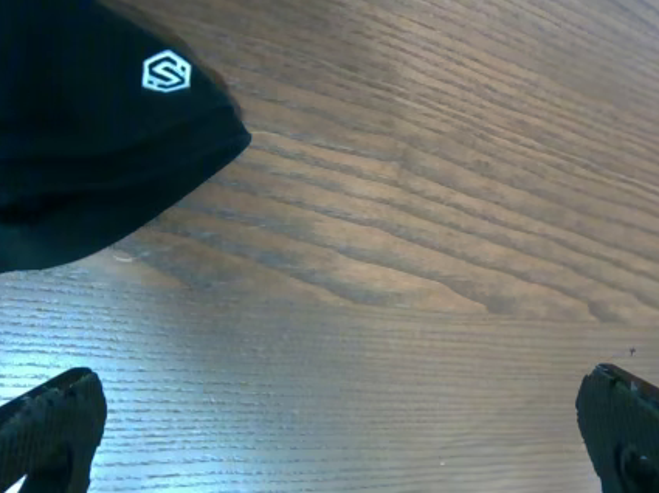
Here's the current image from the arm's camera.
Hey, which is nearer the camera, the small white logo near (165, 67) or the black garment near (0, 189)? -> The black garment.
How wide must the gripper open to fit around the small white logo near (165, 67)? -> 0.017 m.
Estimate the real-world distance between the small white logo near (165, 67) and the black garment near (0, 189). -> 0.070 m.
